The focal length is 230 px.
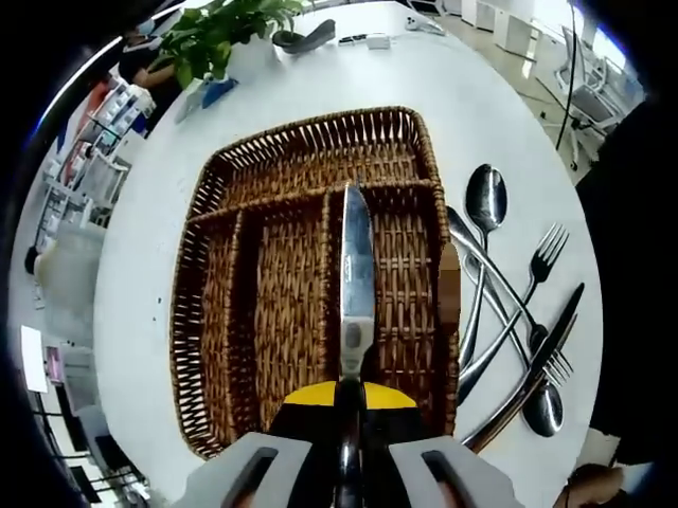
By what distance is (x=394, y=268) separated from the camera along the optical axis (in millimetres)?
180

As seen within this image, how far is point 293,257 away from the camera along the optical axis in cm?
19.9

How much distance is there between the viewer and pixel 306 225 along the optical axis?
203 mm

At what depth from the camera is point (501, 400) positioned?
142 mm

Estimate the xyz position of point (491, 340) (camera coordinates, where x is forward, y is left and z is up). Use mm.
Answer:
(157, -118, -55)

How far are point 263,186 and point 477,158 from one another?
0.243 m

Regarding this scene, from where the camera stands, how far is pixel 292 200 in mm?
169

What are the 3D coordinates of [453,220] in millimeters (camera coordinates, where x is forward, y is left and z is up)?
(184, -93, 49)

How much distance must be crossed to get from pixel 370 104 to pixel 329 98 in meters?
0.068

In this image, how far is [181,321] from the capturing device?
0.181 metres

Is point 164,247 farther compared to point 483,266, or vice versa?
point 164,247

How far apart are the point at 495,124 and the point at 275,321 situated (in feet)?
1.149

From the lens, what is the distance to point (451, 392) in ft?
0.373

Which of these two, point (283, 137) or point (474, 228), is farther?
point (283, 137)

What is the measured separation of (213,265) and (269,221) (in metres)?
0.085

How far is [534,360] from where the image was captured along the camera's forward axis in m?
0.140

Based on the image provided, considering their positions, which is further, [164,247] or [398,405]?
[164,247]

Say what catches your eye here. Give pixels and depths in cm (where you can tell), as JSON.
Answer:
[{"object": "white table", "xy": [499, 115], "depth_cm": 19.8}, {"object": "fork", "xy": [540, 259], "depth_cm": 15.7}, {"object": "dark-handled knife", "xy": [550, 339]}, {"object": "spoon", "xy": [485, 200], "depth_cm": 18.0}, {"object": "wicker tray", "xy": [285, 169], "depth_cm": 22.7}]
